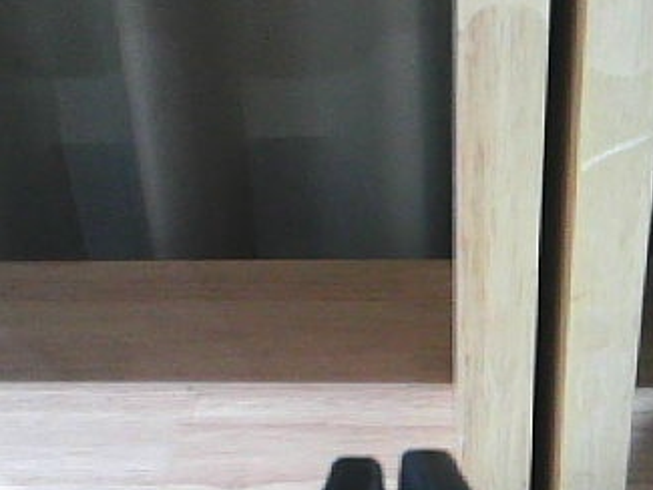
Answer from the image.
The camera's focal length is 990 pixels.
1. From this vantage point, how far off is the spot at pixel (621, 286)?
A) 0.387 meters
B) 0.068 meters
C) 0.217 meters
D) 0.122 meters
C)
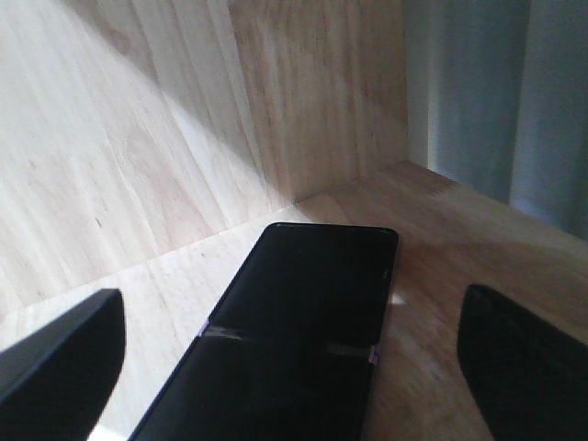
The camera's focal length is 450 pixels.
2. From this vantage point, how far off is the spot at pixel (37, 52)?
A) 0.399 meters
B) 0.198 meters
B)
